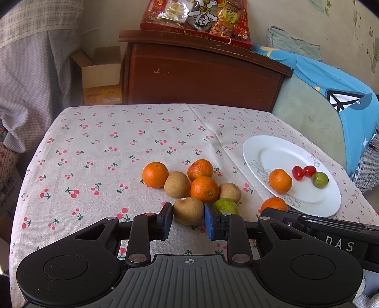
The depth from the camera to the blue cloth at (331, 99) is 31 centimetres.
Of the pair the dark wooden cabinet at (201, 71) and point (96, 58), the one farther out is point (96, 58).
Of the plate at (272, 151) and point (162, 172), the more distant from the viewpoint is the plate at (272, 151).
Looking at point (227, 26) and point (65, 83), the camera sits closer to point (65, 83).
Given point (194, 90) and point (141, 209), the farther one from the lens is point (194, 90).
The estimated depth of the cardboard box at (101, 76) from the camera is 42 centimetres.
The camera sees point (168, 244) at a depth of 15 centimetres.
